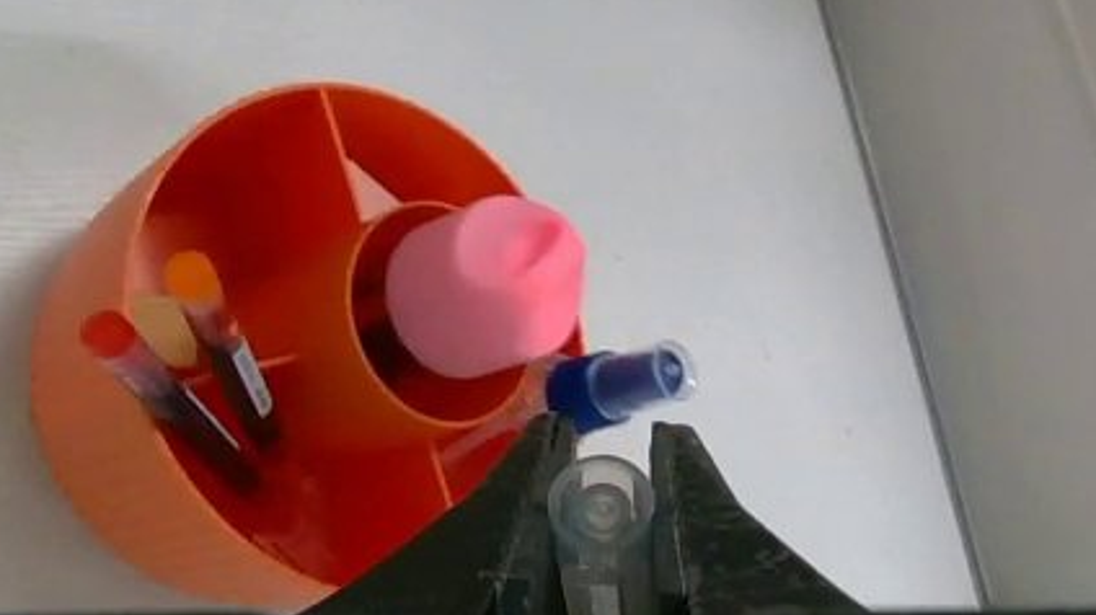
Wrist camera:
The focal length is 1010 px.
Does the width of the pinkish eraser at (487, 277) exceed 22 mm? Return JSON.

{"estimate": true}

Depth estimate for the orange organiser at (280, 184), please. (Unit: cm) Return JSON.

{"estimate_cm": 29.9}

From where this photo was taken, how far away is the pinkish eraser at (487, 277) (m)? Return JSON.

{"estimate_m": 0.236}

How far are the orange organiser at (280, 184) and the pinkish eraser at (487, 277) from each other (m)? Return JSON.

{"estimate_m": 0.101}

